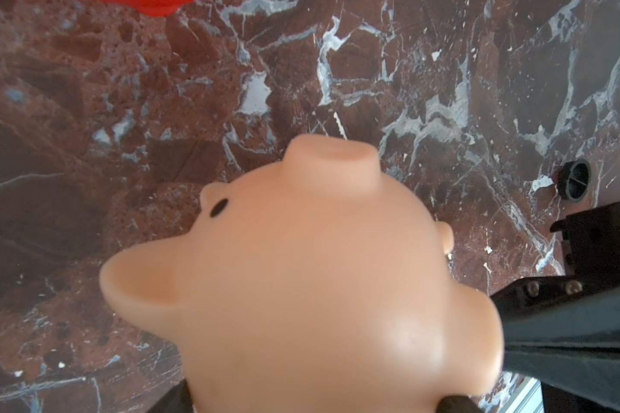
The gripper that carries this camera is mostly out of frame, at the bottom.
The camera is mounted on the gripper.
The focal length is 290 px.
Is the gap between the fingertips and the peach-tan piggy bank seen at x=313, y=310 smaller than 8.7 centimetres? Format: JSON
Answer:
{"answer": true}
